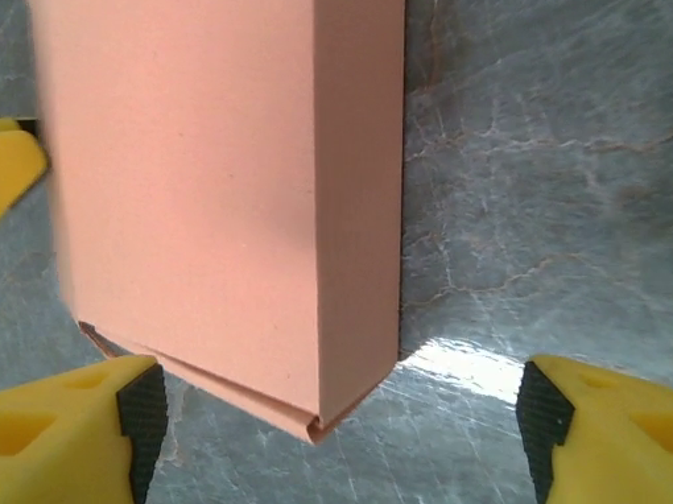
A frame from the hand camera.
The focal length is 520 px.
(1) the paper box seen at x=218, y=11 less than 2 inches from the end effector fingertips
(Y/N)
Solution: N.
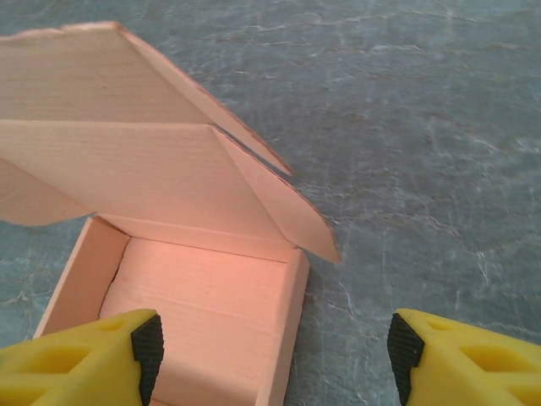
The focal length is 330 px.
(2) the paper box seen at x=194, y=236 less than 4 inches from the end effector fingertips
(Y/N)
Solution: N.
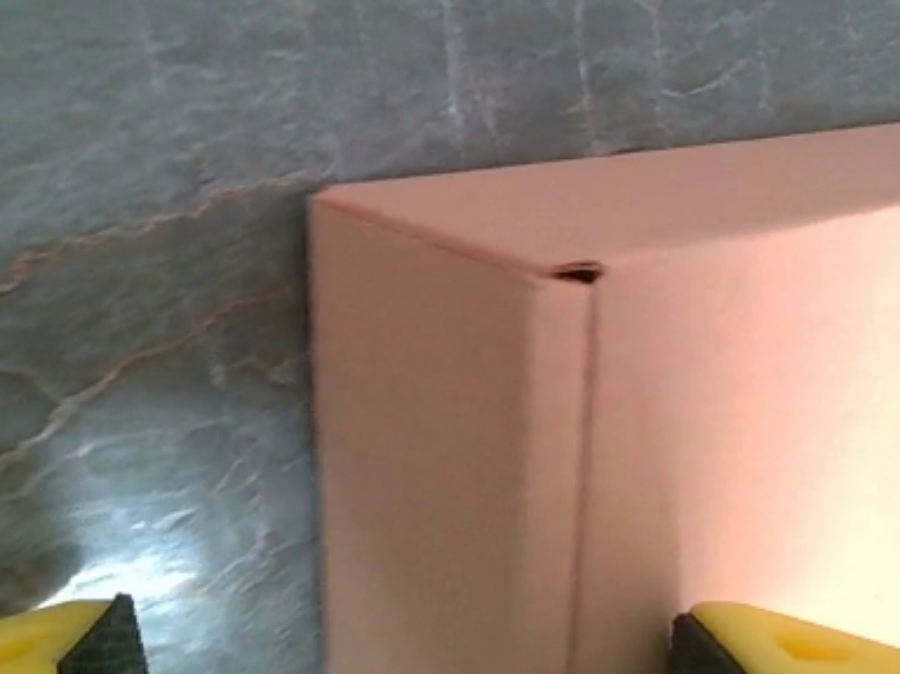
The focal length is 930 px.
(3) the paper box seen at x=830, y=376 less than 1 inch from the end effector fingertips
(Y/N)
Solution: N.
